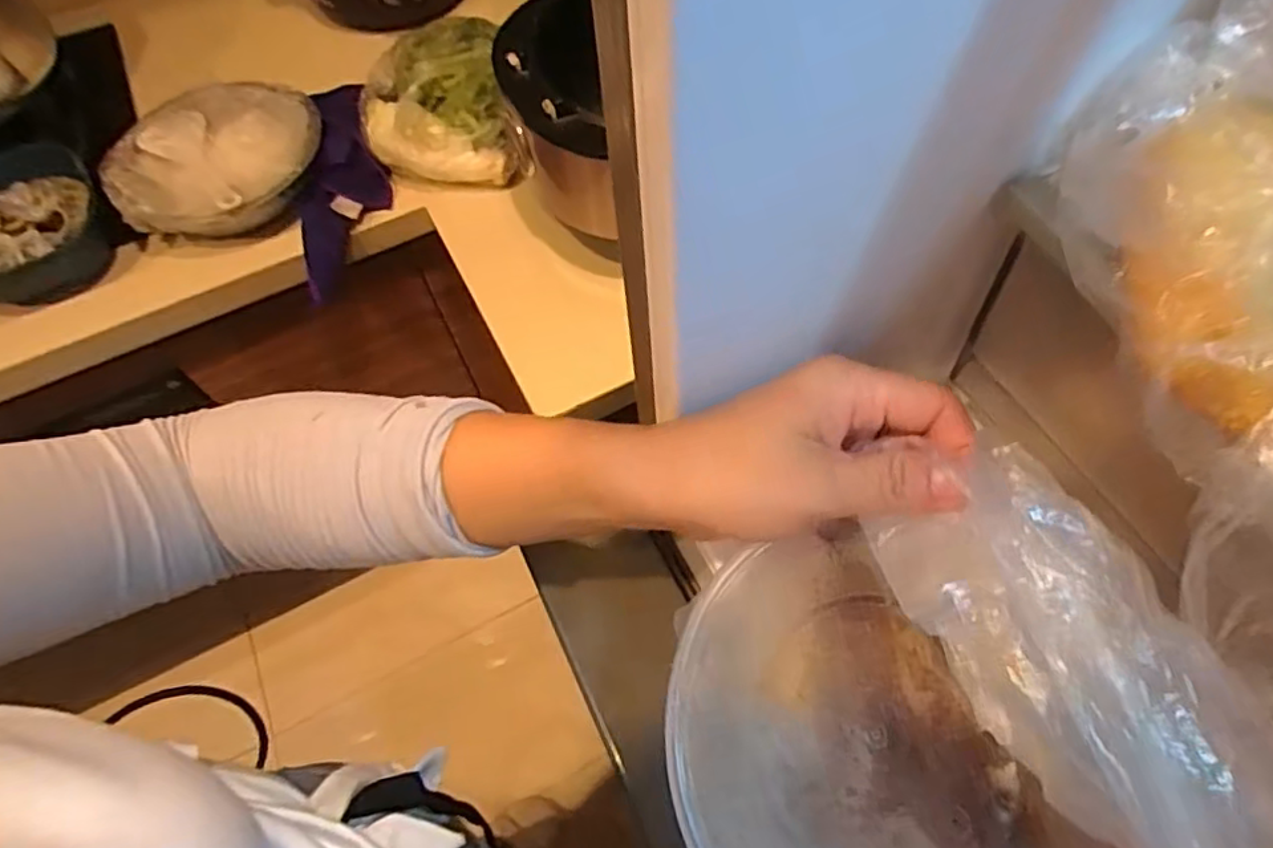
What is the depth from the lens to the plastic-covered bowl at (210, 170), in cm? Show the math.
Opposite edges: (104, 160), (313, 160)
Physical span across the view: about 22.0 cm
Span in the image = 313 - 104 = 209 px
Focal length: about 750 px
Depth = focal length * physical span / span in the image = 750 * 22.0 / 209 = 78.9 cm
